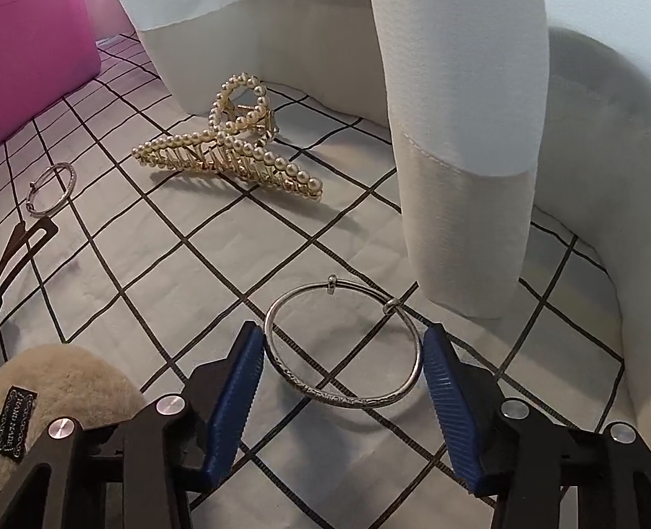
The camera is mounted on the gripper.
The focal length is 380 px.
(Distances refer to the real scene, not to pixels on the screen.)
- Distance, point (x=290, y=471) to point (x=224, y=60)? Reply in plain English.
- They're about 234 mm apart.
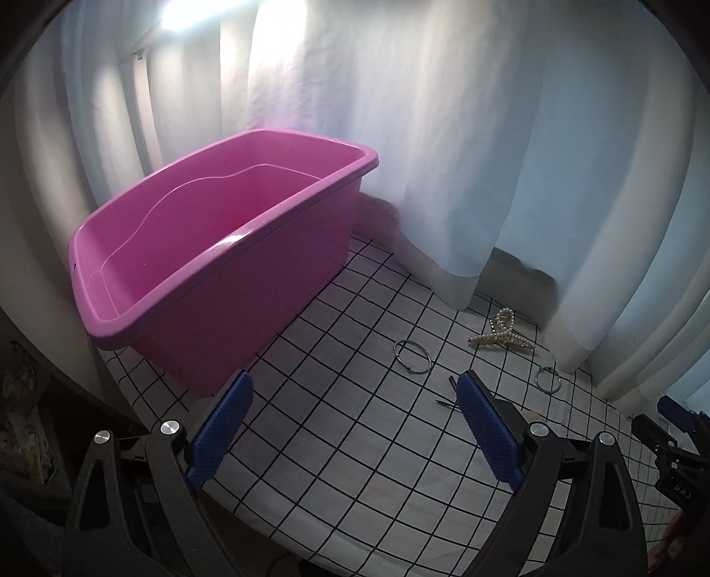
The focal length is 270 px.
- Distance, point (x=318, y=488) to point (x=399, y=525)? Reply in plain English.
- They're about 95 mm apart.
